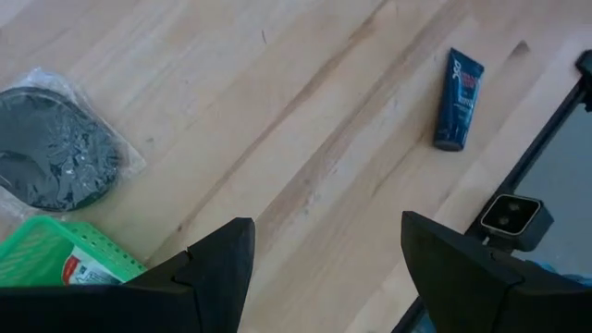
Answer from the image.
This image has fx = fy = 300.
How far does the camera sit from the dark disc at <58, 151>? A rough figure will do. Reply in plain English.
From where the picture was taken, the dark disc at <58, 151> is about 22 centimetres away.
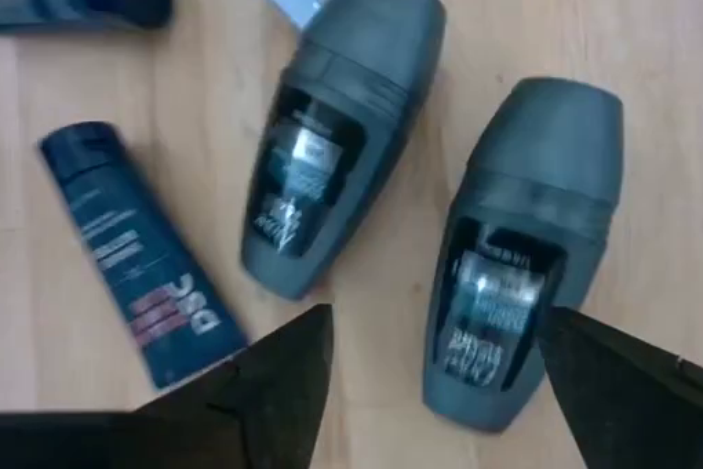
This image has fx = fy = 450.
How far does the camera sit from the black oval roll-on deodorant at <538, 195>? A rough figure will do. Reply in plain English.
From where the picture was taken, the black oval roll-on deodorant at <538, 195> is about 12 centimetres away.
